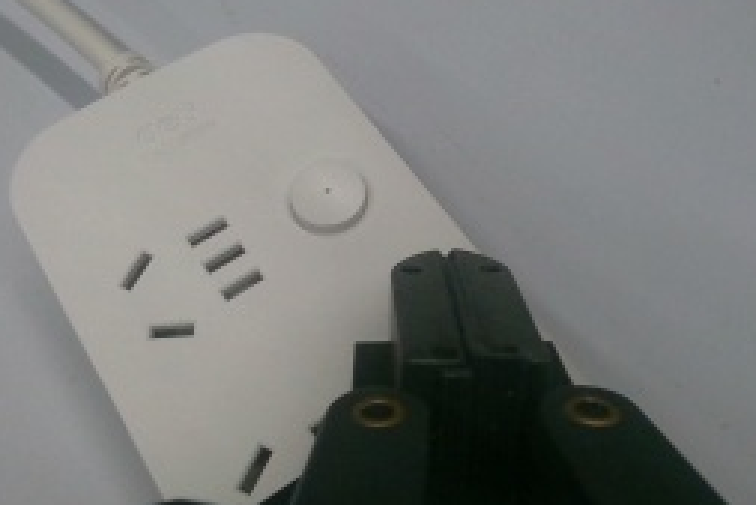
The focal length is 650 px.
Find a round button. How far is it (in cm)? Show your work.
Location: (327, 192)
Edges: (291, 197), (366, 197)
Size in the image = 366 - 291 = 75 px
Real size ~ 1.4 cm
Distance from the camera = focal length * real size / size in the image = 650 * 1.4 / 75 = 12.1 cm
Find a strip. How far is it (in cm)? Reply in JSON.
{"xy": [192, 270], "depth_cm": 11.6}
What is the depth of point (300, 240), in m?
0.118
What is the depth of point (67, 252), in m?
0.117
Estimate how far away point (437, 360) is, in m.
0.073
